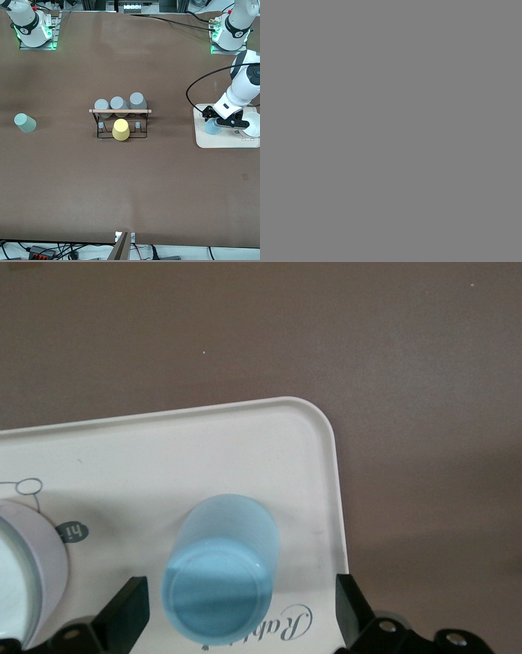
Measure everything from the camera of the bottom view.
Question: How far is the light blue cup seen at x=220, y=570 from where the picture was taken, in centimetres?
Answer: 15.1 cm

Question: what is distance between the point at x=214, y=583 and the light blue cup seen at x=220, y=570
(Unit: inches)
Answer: 0.3 in

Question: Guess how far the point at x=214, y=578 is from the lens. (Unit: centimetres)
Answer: 15.0 cm

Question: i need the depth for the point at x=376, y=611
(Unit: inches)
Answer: 9.6 in

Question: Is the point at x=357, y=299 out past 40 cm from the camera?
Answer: no

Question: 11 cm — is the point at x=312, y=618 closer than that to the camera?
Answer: no

